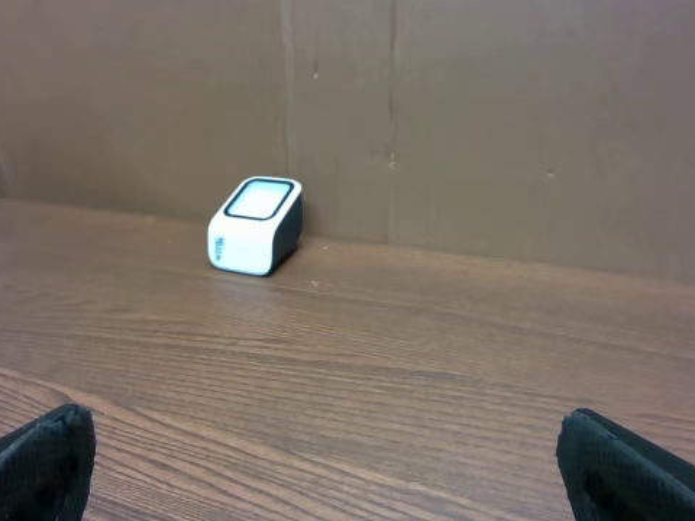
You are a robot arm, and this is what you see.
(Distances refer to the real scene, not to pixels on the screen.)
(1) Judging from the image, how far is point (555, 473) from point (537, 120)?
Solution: Close to 38.6 centimetres.
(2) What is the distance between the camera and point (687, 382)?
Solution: Estimated at 39.4 centimetres.
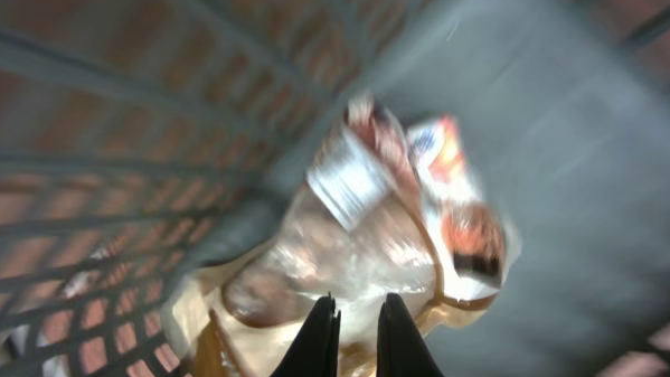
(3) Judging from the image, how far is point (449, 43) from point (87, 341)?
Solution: Close to 29.8 centimetres.
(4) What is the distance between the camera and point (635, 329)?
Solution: Estimated at 21.5 centimetres.
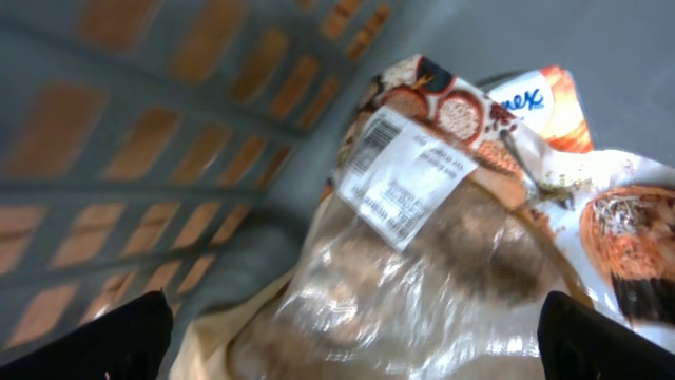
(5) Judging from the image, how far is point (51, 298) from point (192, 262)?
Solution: Close to 5.8 centimetres.
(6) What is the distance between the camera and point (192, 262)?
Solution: Estimated at 16.5 centimetres.
